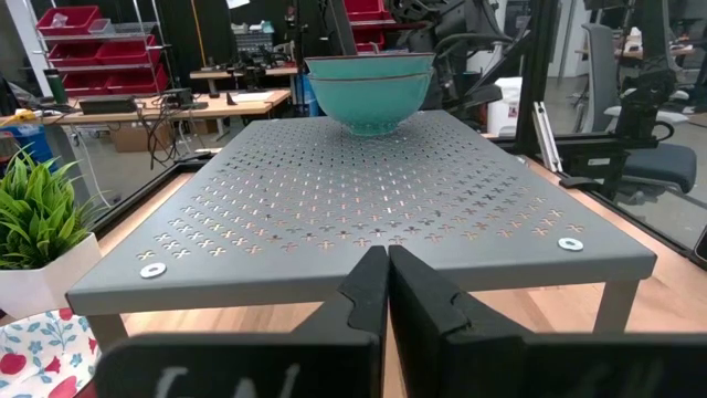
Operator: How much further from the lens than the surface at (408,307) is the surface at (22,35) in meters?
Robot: 4.499
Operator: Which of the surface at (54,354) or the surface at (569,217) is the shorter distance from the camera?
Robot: surface at (569,217)
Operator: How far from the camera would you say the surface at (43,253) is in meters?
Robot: 0.319
